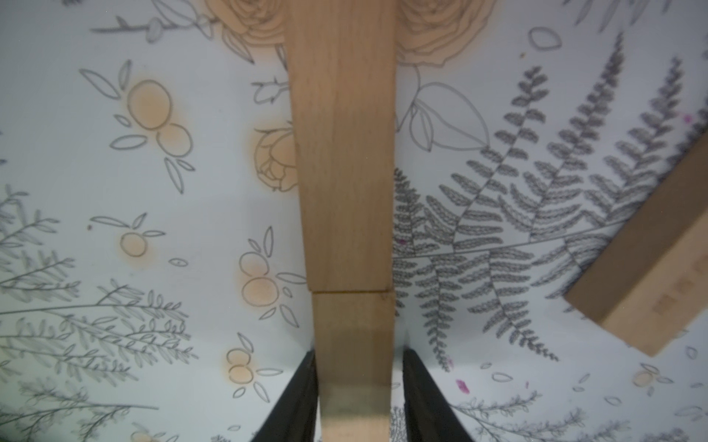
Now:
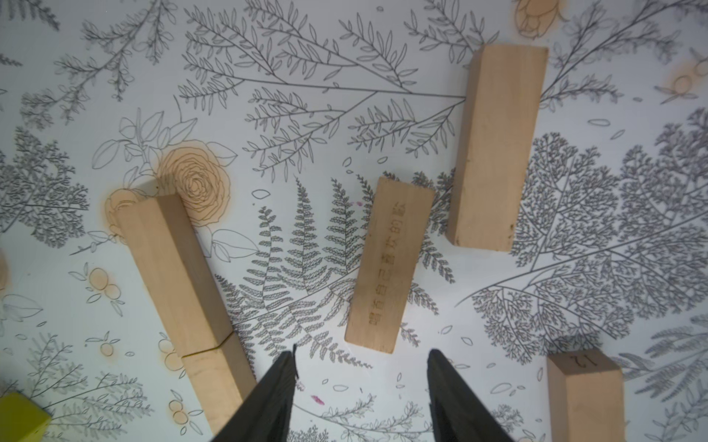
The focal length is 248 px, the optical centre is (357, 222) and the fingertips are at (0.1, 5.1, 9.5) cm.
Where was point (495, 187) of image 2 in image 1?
out of view
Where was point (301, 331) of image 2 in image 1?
[490, 292]
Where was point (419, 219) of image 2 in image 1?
out of view
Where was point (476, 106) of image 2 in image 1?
out of view
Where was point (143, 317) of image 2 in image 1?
[226, 205]
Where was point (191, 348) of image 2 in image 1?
[339, 283]
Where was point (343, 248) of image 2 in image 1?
[620, 183]
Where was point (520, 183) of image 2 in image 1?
out of view
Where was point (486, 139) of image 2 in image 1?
out of view
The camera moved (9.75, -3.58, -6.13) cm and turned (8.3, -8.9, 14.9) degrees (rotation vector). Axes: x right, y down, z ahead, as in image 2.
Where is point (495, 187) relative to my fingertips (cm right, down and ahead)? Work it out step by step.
In image 1: out of view, so can't triangulate
Depth by eye ≈ 10.5 cm
Right of the camera = (x - centre x) * depth / focal length = (495 - 357) * 10.5 / 248 = 5.8 cm
Down from the camera = (y - centre y) * depth / focal length = (187 - 222) * 10.5 / 248 = -1.5 cm
From the fingertips = (right, down, depth) - fingertips = (5.8, -1.5, 10.5) - (0.1, 5.1, 9.5) = (5.7, -6.6, 1.0) cm
Between the fingers? no
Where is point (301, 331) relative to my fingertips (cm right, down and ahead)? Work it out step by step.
In image 1: (490, 292)
Lens distortion: small
With the camera's turn undone = (490, 292) rotated by (-8.3, 8.9, -14.9) degrees = (574, 294)
Shift in x = 574 - 301 = 273 px
Pixels from centre = 574 - 357 = 217 px
Depth = (focal length * move right - pixels from centre * move ahead) / shift = (248 * 9.75 - 217 * (-6.13)) / 273 = (2418 - (-1330.21)) / 273 = 3748.21 / 273 = 13.7 cm
Right of the camera ≈ -3.1 cm
Down from the camera ≈ 5.6 cm
From the fingertips = (right, down, depth) - fingertips = (-3.1, 5.6, 13.7) - (0.1, 5.1, 9.5) = (-3.2, 0.5, 4.2) cm
Between the fingers? no
